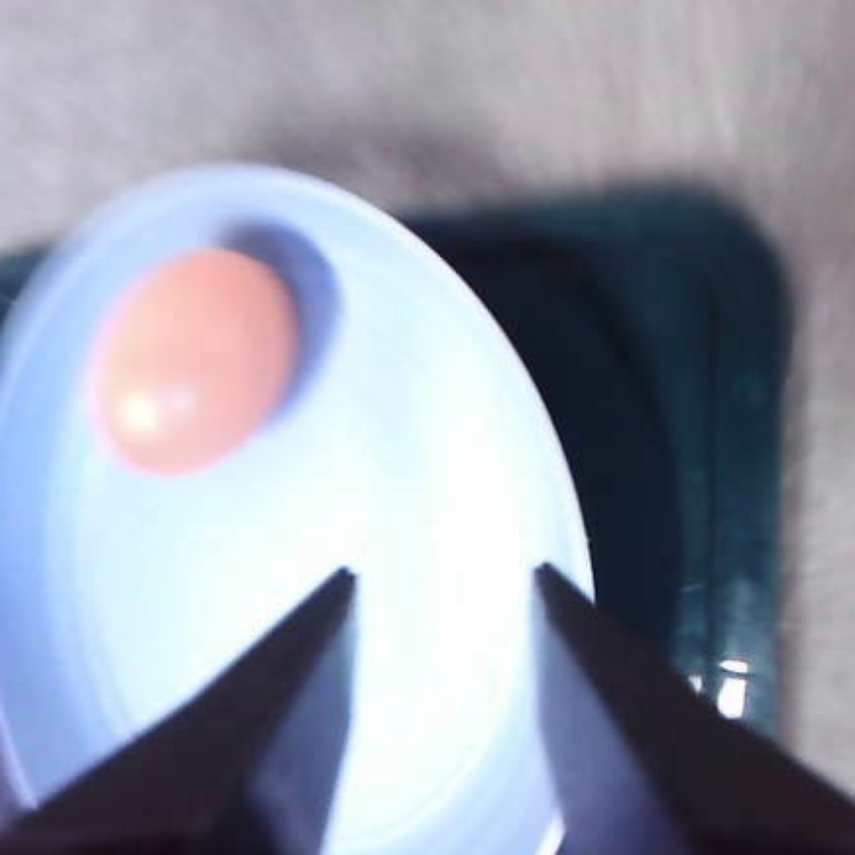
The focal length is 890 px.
Set the gripper width for the egg located at [195, 352]: how wide is it (cm)? No need to be exact.
Answer: 6 centimetres
Please report the distance between the lens and the egg located at [195, 352]. (Unit: cm) No need to be exact.
Answer: 21 centimetres
